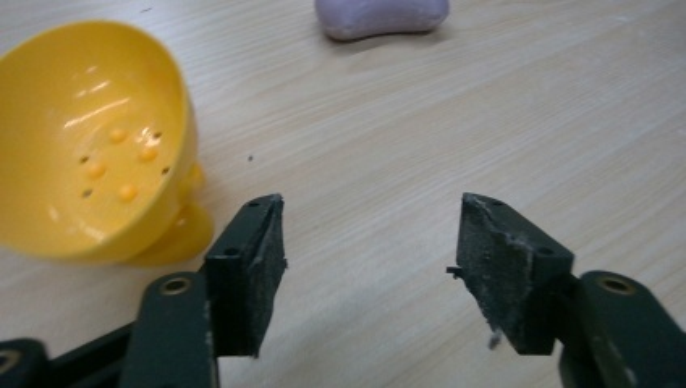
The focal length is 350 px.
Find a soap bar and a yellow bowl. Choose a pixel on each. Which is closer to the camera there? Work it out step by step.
Soap bar: at (353, 20), depth ≈ 26.6 cm
Yellow bowl: at (115, 172), depth ≈ 15.0 cm
Comparison: 15.0 < 26.6
Answer: yellow bowl
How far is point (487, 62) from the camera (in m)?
0.280
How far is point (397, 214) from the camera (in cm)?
17.8
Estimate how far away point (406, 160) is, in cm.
20.4
